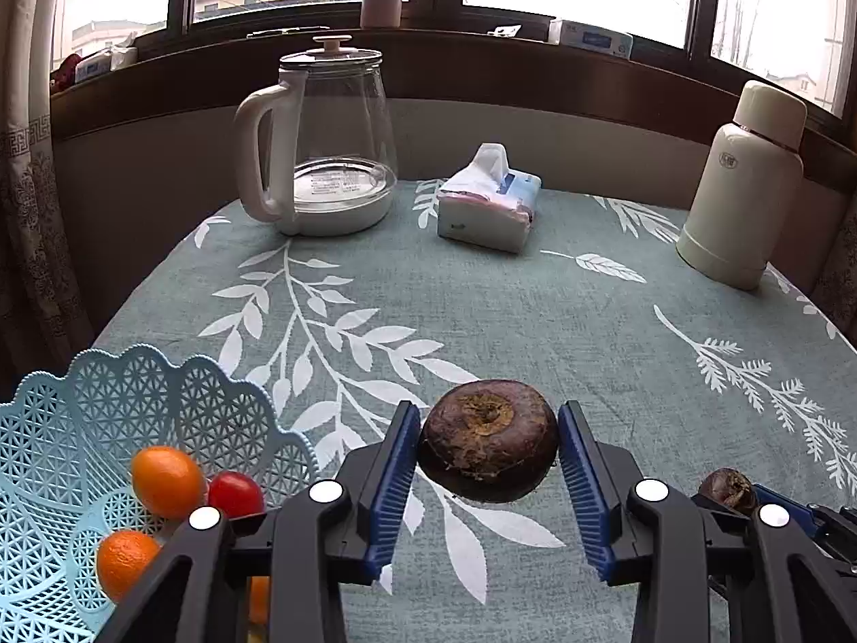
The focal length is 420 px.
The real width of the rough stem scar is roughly 0.6 inches.
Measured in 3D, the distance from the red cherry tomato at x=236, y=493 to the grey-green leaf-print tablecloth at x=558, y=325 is 10.3 inches.
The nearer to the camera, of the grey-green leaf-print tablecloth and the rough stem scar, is the rough stem scar.
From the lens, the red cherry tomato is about 5.9 inches away.
